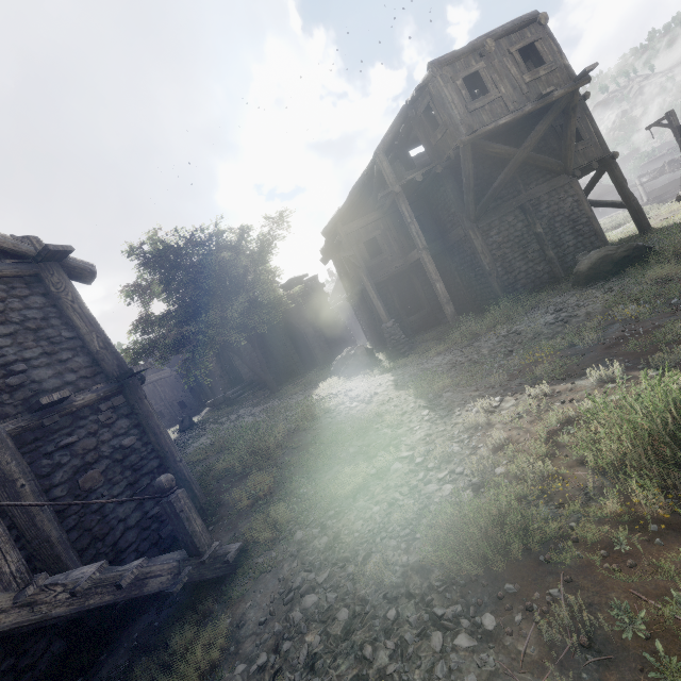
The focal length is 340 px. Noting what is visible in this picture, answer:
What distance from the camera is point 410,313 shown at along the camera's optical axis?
22.1 metres

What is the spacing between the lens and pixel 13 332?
619cm

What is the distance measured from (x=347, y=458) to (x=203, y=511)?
3.50 m

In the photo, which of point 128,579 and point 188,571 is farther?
point 188,571

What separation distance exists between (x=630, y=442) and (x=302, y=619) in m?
4.10

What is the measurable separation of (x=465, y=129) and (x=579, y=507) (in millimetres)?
12994

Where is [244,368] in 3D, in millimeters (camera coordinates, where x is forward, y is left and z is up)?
(27359, 7738, -2266)

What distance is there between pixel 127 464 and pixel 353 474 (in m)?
4.55

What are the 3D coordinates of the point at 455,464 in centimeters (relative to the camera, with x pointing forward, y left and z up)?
(529, -179, -193)

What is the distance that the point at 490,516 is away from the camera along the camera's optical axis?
3.87 m

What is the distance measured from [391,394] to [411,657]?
726 cm

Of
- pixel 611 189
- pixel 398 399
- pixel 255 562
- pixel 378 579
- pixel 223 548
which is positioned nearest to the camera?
pixel 378 579

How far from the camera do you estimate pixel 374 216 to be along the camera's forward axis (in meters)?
16.9

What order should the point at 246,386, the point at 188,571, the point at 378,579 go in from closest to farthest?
1. the point at 378,579
2. the point at 188,571
3. the point at 246,386

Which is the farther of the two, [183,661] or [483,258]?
[483,258]

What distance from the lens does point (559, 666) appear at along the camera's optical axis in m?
2.36

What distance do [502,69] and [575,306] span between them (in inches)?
366

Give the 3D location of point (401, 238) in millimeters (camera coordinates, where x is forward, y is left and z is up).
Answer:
(17000, -3055, 5073)

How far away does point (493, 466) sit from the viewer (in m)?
4.70

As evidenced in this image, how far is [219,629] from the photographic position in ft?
13.4

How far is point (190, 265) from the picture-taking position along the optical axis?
1741 centimetres

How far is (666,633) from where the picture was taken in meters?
2.26

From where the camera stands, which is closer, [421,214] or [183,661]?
[183,661]
